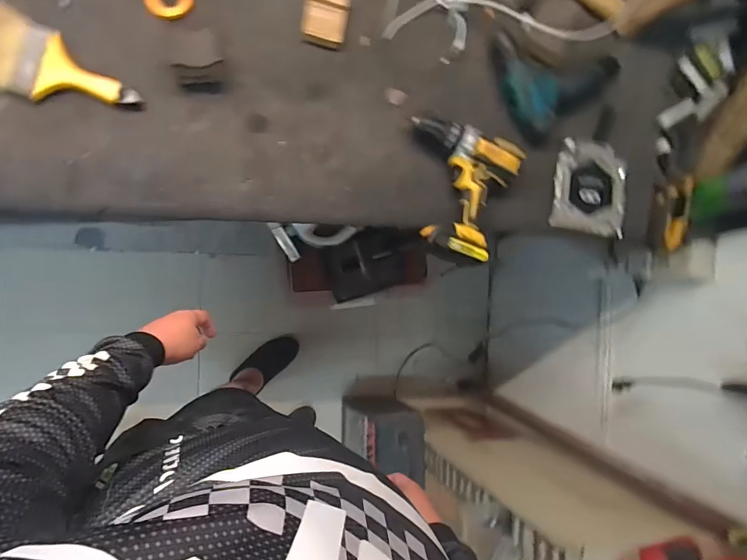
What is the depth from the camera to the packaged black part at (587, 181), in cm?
78.2
